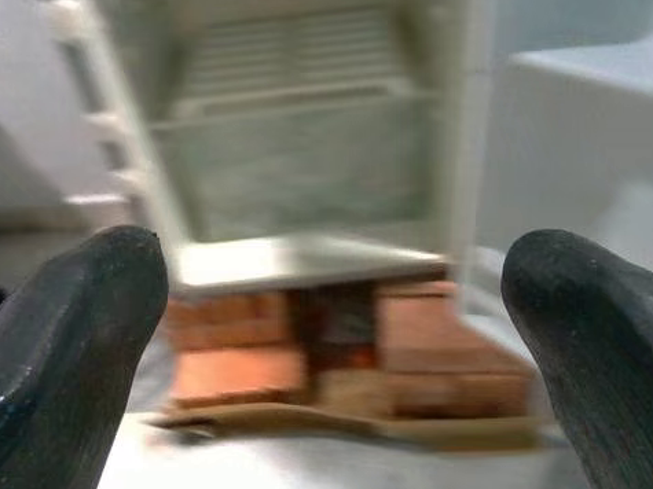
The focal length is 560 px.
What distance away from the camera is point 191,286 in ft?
2.740

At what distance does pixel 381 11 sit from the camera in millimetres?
899

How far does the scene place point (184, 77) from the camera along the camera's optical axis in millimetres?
804

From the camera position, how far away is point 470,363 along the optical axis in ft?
2.671

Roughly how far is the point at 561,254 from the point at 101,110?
626 mm

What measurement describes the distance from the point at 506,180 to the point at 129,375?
1.680 ft

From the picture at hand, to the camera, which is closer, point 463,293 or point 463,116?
point 463,116

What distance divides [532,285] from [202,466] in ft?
2.877

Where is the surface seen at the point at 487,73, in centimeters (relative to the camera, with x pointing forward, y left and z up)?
(48.4, -13.8, 14.8)

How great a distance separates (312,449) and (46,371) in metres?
0.877

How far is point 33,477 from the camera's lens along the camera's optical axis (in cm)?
6.0

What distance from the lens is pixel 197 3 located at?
884 millimetres

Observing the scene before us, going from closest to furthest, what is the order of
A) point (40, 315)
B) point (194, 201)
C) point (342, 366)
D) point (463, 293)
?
point (40, 315) → point (463, 293) → point (194, 201) → point (342, 366)

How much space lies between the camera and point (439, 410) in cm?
86.7

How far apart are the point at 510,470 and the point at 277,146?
0.590 m

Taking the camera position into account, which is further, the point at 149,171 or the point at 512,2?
the point at 149,171

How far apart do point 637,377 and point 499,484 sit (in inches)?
34.00

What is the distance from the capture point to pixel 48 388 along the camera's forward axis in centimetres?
6.1

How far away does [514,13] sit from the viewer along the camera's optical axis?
447 millimetres

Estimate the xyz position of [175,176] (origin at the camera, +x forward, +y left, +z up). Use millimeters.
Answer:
(799, 220, 98)

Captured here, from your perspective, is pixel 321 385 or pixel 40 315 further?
pixel 321 385

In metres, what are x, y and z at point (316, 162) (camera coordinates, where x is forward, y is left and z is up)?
(0.823, 0.016, 0.120)

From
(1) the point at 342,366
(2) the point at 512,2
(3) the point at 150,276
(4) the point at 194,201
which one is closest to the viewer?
(3) the point at 150,276
